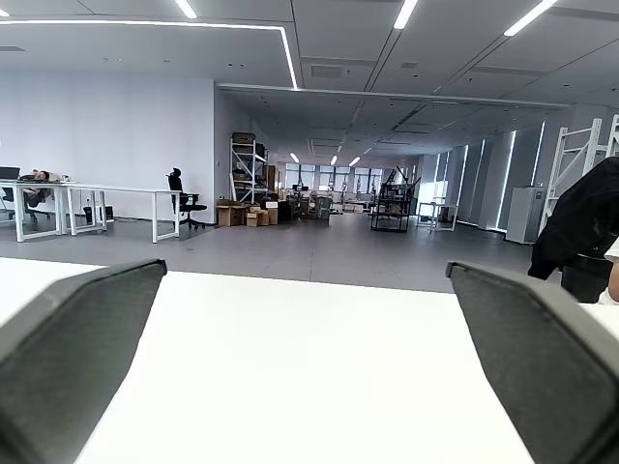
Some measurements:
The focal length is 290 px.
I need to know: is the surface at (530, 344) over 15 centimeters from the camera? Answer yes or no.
no

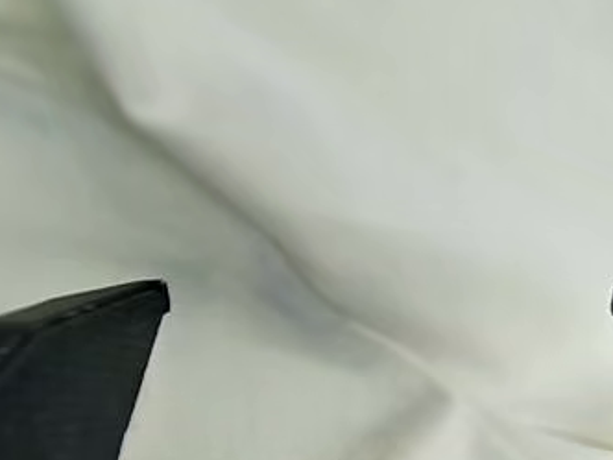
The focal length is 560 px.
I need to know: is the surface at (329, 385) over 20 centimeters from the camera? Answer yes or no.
no

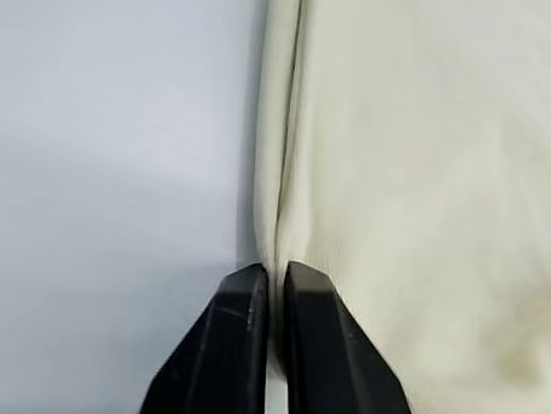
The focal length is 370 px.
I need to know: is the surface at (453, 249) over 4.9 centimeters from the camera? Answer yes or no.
yes

